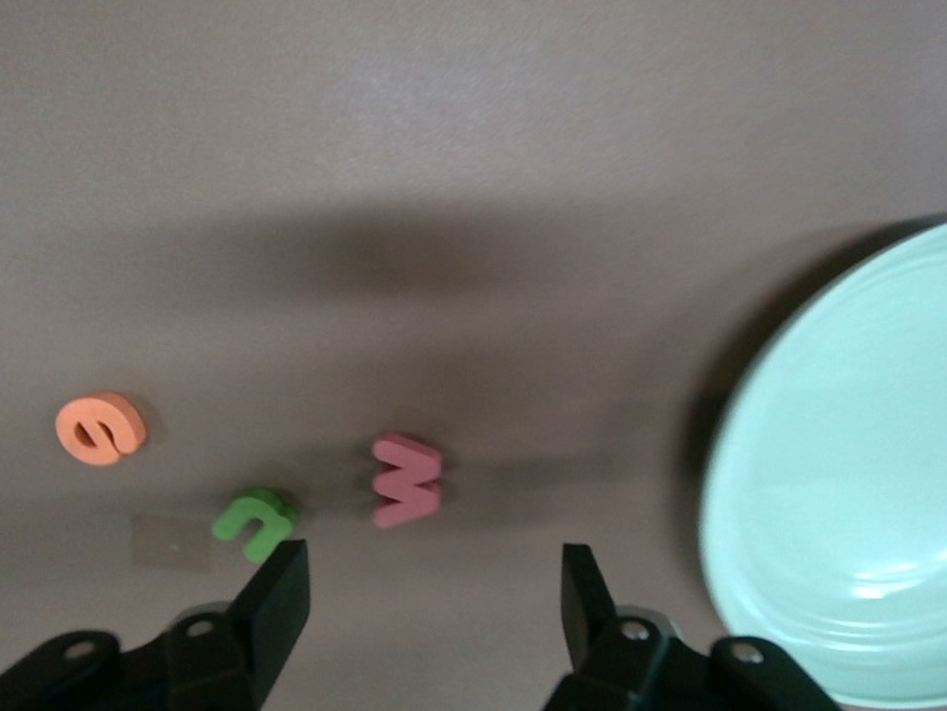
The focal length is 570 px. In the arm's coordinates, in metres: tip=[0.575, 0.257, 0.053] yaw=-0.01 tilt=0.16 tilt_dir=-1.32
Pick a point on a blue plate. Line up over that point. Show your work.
Blue plate: pixel (823, 514)
Spot straight below the gripper: (440, 477)
Error right in the picture ≈ 0.152 m
Error up in the picture ≈ -0.021 m
Picture right, in the arm's axes = (cos(yaw), sin(yaw)) = (cos(-0.01), sin(-0.01)) = (1.000, -0.010)
Picture up, in the arm's axes = (-sin(yaw), cos(yaw)) = (0.010, 1.000)
Move = error right * picture right + error up * picture up = 0.152 * (1.000, -0.010) + (-0.021) * (0.010, 1.000) = (0.152, -0.023) m
Goal = tip + move = (0.575, 0.257) + (0.152, -0.023) = (0.727, 0.234) m
Distance to move = sqrt(0.152^2 + (-0.023)^2) = 0.154 m
Lined up before moving (within 0.02 m)? 0.154 >= 0.02, so no
